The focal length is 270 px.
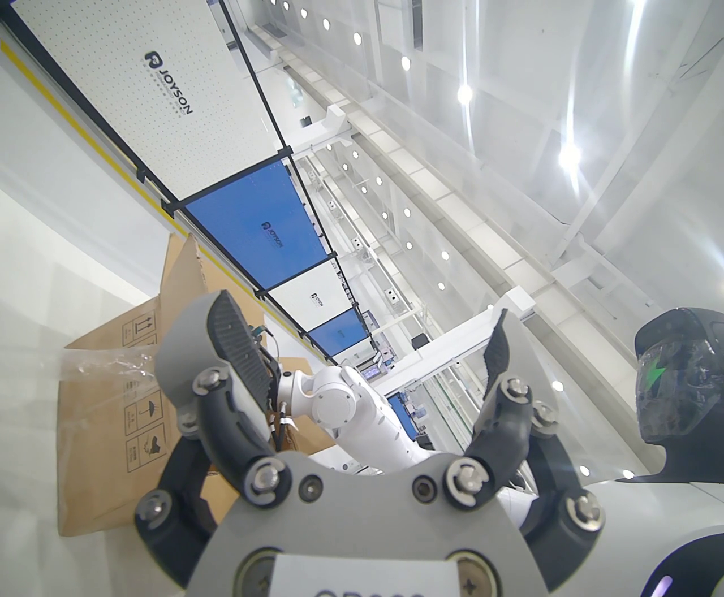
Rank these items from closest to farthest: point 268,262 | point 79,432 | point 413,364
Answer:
point 79,432, point 268,262, point 413,364

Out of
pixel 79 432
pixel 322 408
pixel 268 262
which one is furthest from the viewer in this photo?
pixel 268 262

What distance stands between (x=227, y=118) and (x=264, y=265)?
1.621 metres

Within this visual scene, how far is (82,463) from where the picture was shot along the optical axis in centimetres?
26.7

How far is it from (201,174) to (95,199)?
89.6cm

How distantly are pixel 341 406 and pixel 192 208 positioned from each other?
266.8cm

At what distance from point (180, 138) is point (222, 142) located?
0.291m

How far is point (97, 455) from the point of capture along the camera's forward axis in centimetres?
26.8

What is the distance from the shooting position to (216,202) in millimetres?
2436

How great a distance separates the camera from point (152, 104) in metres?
1.712

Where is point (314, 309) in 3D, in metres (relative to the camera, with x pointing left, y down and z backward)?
(0.896, 0.179, -4.446)

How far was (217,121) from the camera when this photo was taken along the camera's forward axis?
197.4cm

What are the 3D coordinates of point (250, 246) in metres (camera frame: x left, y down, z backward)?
(1.313, -0.584, -2.974)

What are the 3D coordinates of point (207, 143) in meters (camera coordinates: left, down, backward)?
(1.274, -1.217, -2.052)

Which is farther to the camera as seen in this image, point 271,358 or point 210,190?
point 210,190

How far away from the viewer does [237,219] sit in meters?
2.663

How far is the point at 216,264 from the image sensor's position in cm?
276.0

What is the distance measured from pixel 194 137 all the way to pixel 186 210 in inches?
25.54

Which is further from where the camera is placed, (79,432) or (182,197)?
(182,197)

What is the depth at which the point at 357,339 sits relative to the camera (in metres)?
6.136

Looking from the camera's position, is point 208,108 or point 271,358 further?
point 208,108

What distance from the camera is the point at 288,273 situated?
3.583 meters

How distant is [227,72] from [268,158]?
67.7cm
